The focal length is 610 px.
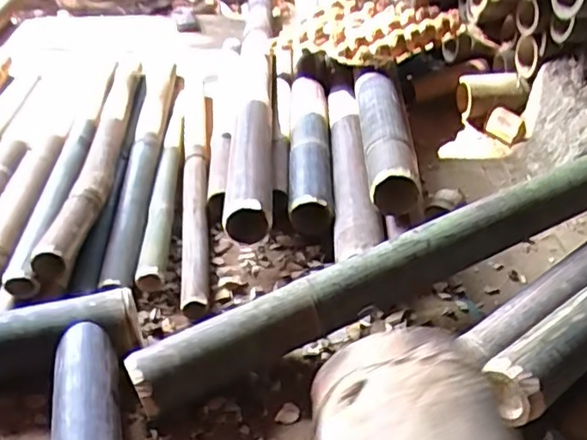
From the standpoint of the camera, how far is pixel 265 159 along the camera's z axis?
0.939 metres

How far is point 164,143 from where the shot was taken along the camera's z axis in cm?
98.4

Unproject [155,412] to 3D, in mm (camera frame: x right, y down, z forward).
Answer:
(-144, 201, 634)

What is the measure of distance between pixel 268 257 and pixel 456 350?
64.9 centimetres

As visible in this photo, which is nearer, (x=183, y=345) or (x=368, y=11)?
(x=183, y=345)

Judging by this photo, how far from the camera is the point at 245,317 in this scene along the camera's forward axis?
656 mm

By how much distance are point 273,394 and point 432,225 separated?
27.6 cm

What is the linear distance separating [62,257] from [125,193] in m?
0.202

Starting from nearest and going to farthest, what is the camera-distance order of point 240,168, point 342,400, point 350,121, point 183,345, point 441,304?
point 342,400 < point 183,345 < point 441,304 < point 240,168 < point 350,121

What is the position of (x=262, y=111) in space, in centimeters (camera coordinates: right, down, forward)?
(-5.1, -17.7, 99.4)

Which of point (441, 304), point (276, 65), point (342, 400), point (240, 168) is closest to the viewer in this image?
point (342, 400)

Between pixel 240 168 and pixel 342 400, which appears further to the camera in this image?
pixel 240 168

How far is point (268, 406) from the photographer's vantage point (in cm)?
66.1

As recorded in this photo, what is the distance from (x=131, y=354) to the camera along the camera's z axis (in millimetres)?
636

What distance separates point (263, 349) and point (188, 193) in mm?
322

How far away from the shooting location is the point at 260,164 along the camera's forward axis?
2.974 ft

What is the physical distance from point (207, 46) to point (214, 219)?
2.036 ft

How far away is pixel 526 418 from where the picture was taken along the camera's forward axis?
0.567m

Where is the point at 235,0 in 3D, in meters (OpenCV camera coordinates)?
(-0.211, -0.803, 2.227)

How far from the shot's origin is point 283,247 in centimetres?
87.4

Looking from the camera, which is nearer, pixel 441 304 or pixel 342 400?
pixel 342 400

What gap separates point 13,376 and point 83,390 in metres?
0.109

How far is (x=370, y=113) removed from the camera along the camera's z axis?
3.049 ft
